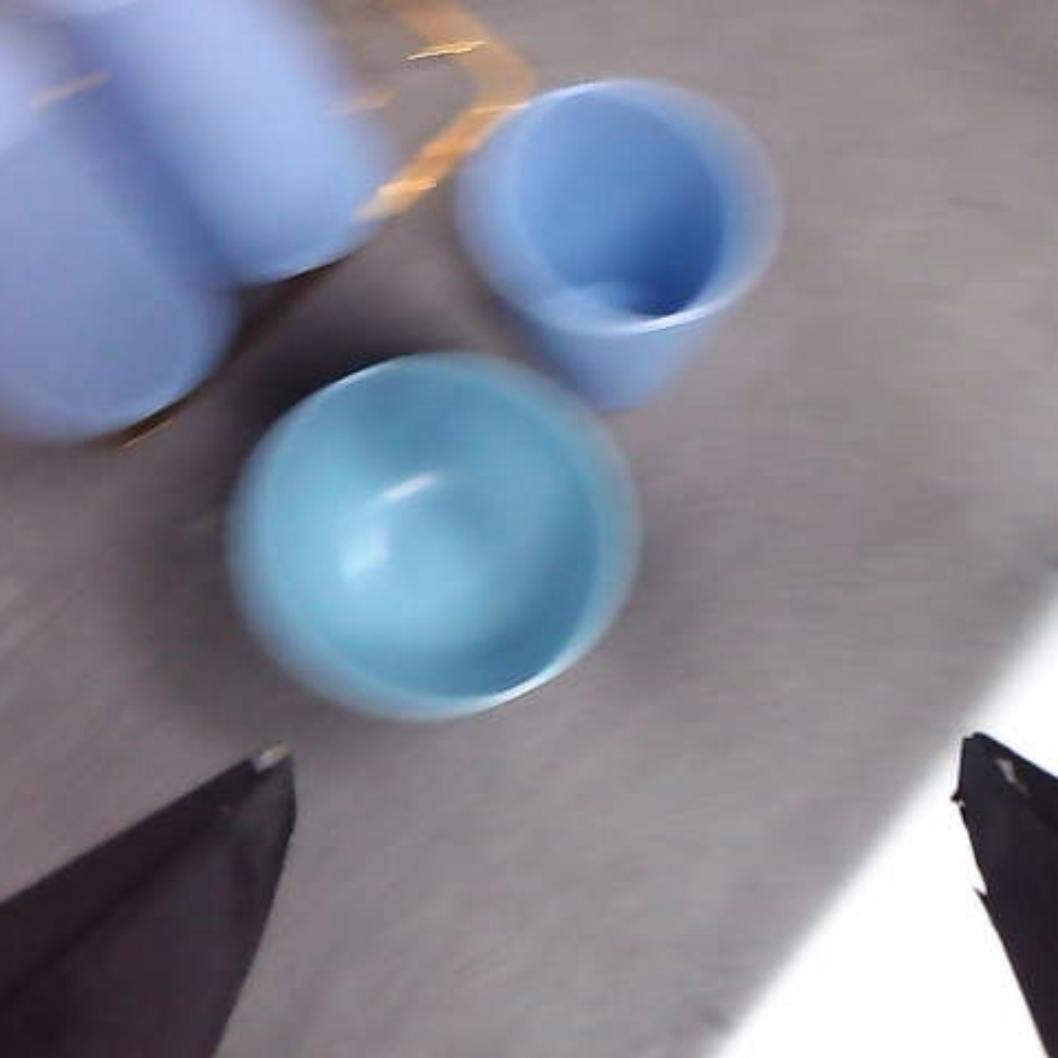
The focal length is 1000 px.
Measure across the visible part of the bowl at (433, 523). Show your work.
Real size ≈ 12.0 cm
Edges: (352, 376), (513, 698)
Size in pixels = sqrt((513 - 352)^2 + (698 - 376)^2) = 360 px
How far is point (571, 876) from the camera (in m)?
0.358
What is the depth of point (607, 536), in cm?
33.5
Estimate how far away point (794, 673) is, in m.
0.384
